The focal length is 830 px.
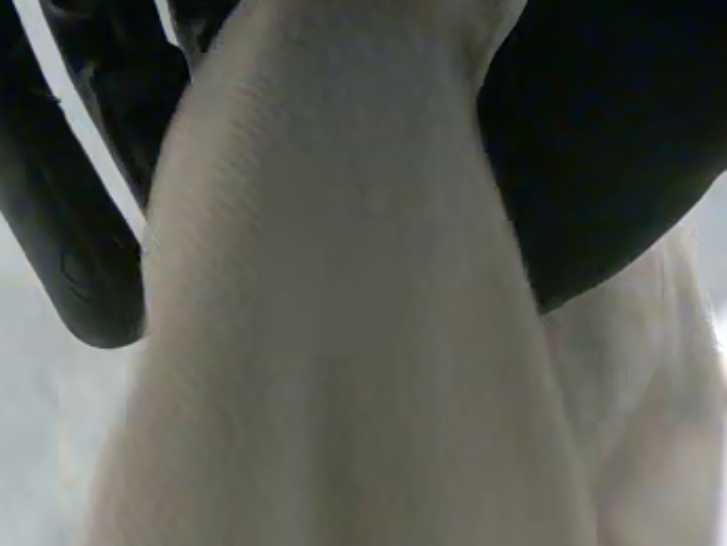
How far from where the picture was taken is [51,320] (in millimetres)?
537

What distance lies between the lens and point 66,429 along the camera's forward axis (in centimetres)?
53.2

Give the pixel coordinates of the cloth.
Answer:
(349, 450)

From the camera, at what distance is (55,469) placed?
1.732 ft

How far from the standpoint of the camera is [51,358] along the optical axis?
1.752ft
